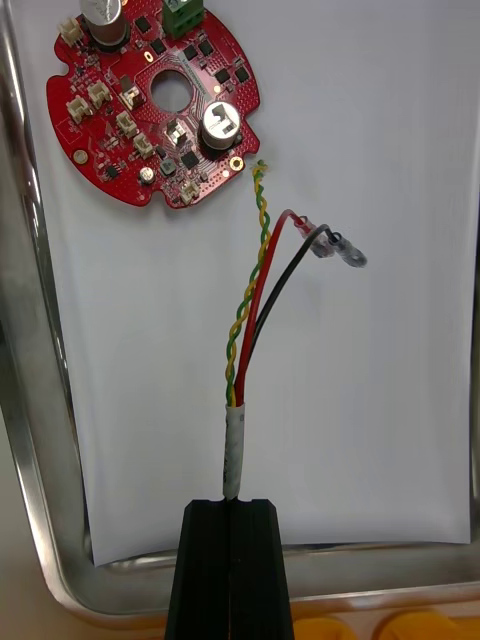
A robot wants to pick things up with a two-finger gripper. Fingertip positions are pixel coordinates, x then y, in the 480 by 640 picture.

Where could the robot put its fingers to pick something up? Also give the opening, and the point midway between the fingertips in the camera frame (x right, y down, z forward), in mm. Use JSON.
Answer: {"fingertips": [[177, 117], [260, 146]], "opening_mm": 38, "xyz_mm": [-5, -82, 173]}

